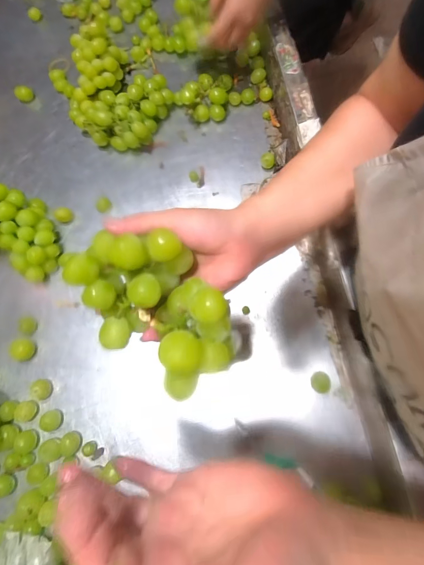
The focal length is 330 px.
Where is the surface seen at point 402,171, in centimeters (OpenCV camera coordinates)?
(10.8, -6.4, 17.5)

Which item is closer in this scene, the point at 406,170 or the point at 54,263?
the point at 406,170

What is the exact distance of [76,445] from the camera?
17.65 inches

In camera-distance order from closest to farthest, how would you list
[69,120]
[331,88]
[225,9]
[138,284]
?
1. [138,284]
2. [225,9]
3. [69,120]
4. [331,88]

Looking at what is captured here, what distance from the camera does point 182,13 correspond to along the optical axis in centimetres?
45.8

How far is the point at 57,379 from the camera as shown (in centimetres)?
48.0

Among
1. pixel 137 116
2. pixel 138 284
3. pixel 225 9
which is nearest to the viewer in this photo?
pixel 138 284

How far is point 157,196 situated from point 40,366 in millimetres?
295

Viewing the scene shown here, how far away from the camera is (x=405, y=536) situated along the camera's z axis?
0.202 metres

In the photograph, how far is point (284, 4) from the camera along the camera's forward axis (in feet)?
1.891

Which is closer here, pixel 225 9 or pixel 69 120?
pixel 225 9

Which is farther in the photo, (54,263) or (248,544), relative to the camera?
(54,263)

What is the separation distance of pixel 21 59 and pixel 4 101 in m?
0.207

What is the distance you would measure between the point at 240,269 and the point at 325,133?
0.158 metres

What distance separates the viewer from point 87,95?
1.683 ft

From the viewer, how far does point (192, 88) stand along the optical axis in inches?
19.55

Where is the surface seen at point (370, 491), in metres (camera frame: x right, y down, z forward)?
(0.170, 0.214, 0.391)

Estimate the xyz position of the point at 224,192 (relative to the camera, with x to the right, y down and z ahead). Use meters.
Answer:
(0.021, -0.151, 0.513)

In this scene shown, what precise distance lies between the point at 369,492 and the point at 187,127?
554 mm

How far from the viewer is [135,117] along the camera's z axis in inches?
19.40

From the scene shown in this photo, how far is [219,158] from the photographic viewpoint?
51.3 centimetres

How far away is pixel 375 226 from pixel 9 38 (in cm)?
92.3

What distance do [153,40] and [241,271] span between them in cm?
54.4
